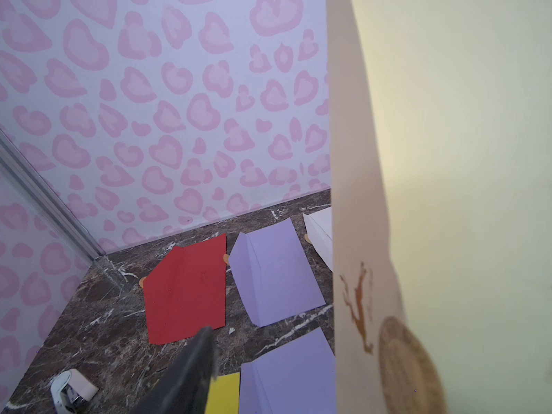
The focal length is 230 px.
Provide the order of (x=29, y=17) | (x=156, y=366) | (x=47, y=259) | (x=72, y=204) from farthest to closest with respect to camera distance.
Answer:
(x=72, y=204) → (x=47, y=259) → (x=29, y=17) → (x=156, y=366)

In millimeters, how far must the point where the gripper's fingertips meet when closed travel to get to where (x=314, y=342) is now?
278

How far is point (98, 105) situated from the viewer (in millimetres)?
470

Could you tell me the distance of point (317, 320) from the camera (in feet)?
1.171

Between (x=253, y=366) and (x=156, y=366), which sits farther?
(x=156, y=366)

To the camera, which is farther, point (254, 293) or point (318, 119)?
point (318, 119)

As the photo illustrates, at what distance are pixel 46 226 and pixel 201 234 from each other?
349 mm

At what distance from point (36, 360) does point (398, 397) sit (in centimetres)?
61.7

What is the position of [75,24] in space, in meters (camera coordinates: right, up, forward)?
(-0.348, 0.297, 0.403)

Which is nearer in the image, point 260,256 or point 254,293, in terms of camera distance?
point 254,293

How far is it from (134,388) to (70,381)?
9.6 cm

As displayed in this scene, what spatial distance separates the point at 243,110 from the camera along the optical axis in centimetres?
51.4

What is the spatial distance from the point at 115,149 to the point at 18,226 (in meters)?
0.240

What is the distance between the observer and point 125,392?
0.339 m

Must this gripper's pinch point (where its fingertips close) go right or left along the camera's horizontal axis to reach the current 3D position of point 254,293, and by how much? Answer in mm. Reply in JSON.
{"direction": "left", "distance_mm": 39}

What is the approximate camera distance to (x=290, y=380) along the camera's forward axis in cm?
30.4

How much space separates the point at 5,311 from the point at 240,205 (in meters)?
0.492

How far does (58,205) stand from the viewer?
551 mm

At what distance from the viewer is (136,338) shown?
0.402 metres

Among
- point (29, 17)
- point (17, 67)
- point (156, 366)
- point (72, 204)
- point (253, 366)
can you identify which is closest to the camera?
point (253, 366)

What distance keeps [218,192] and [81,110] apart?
12.48 inches

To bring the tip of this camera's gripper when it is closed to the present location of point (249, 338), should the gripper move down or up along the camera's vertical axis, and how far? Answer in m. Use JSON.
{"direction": "down", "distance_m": 0.141}

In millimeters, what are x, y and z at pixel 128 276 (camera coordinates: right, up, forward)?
(-334, -147, 528)

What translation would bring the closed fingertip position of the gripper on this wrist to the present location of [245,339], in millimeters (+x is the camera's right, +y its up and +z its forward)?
(-47, -142, 264)

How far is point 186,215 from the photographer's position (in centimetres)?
63.1

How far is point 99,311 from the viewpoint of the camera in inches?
18.47

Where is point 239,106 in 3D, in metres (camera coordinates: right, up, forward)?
(-0.080, 0.207, 0.507)
